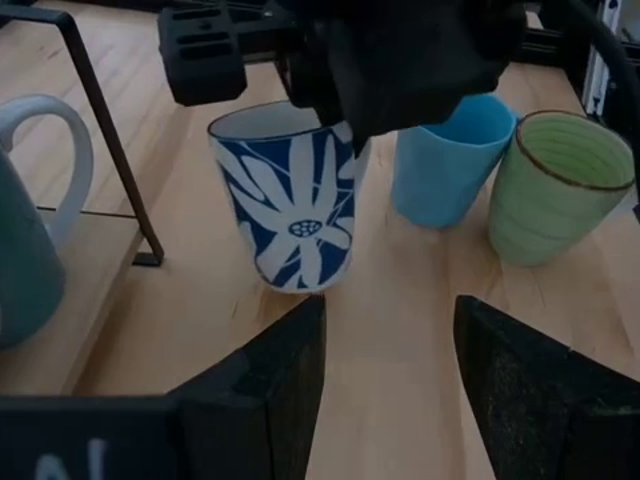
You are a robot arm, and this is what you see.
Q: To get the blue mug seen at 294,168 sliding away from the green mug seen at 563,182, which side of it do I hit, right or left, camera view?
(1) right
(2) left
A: 1
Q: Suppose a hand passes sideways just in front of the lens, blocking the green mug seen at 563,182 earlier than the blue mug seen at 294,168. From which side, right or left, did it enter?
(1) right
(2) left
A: 1
